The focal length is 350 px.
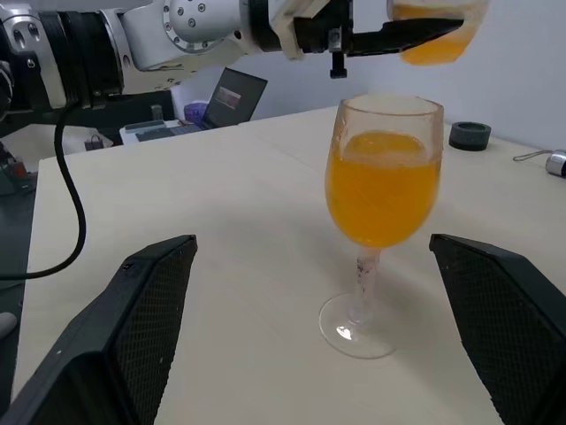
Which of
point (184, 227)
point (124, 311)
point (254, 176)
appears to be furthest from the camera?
point (254, 176)

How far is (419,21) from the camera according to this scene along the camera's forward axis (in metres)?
0.231

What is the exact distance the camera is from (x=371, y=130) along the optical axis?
0.644ft

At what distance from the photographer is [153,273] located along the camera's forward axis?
0.074 meters

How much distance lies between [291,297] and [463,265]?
22.9 cm

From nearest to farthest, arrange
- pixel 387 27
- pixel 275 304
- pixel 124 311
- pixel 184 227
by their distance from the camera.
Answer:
pixel 124 311, pixel 387 27, pixel 275 304, pixel 184 227

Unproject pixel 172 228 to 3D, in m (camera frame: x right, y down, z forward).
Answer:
(-0.120, 0.017, 0.406)

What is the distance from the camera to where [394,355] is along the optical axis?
9.85 inches

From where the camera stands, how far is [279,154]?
1.992 feet

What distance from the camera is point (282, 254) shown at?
0.358 metres

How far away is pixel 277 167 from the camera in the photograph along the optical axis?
554 mm

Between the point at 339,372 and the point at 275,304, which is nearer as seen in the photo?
the point at 339,372

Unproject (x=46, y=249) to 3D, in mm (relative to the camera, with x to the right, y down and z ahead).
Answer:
(-248, 37, 376)

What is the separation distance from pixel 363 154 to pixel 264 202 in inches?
10.40

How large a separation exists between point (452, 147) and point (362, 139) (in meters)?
0.495

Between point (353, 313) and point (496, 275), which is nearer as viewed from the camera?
point (496, 275)

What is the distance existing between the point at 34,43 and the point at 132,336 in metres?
0.253

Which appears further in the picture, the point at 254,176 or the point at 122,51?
the point at 254,176

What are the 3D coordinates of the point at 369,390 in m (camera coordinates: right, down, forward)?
(0.061, 0.115, 0.228)

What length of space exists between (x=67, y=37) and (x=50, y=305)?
218 mm

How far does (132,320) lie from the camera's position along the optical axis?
2.49 inches

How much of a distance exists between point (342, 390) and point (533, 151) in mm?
575

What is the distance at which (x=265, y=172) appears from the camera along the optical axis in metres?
0.541
